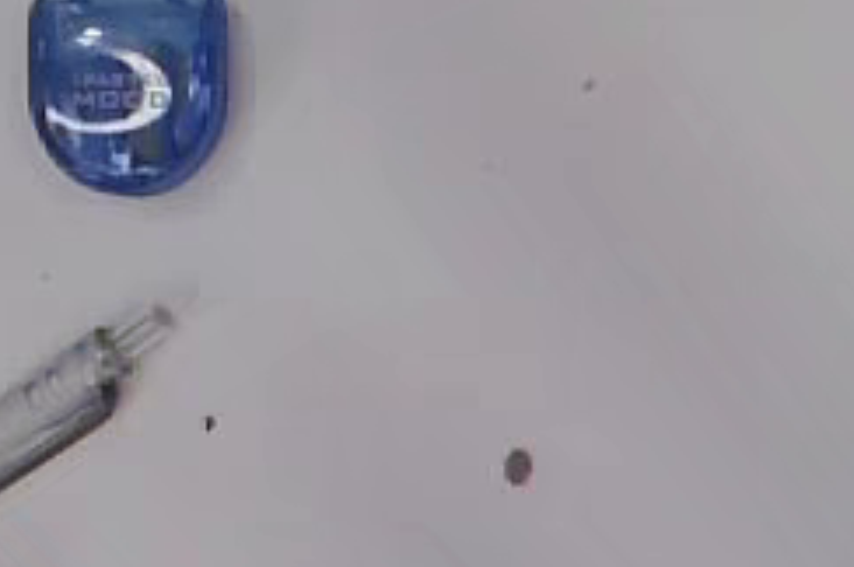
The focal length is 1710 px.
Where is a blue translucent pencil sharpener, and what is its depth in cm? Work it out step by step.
Pixel: (124, 47)
Endpoints: (33, 85), (229, 85)
Apparent size = 229 - 33 = 196 px
Actual size: about 3.6 cm
Depth = focal length * actual size / apparent size = 1710 * 3.6 / 196 = 31.4 cm
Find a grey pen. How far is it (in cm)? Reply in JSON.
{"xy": [71, 393], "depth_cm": 33.2}
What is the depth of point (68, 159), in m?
0.318
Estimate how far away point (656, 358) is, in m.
0.323
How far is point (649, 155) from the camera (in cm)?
32.0
